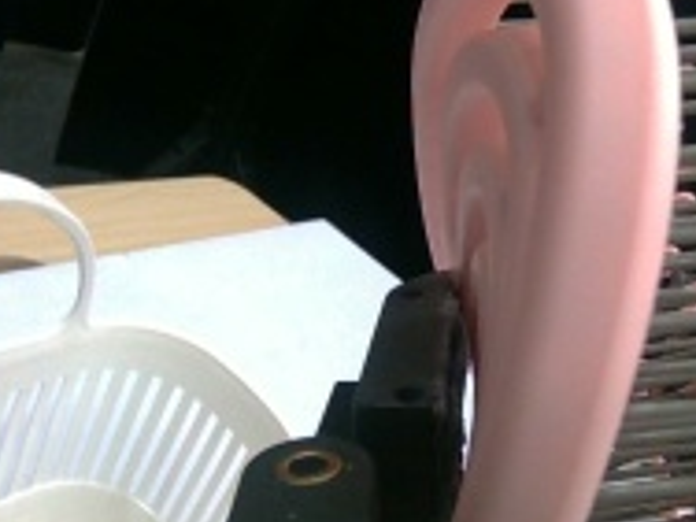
The distance from the camera to the white table at (249, 290) is 52.9 centimetres.
The camera sees the pink hairbrush at (546, 268) at a depth of 5.1 centimetres.
The camera depth at the spot at pixel (198, 494) is 29.3 centimetres.
Between the spot at pixel (346, 301) and the spot at pixel (190, 20), the one more in the foreground is the spot at pixel (346, 301).
The estimated distance from the pink hairbrush at (546, 268) to the white table at (249, 290) is 48.4 centimetres.
The Euclidean distance from the spot at pixel (190, 20) to the spot at pixel (198, 494) measures 143.8 centimetres.
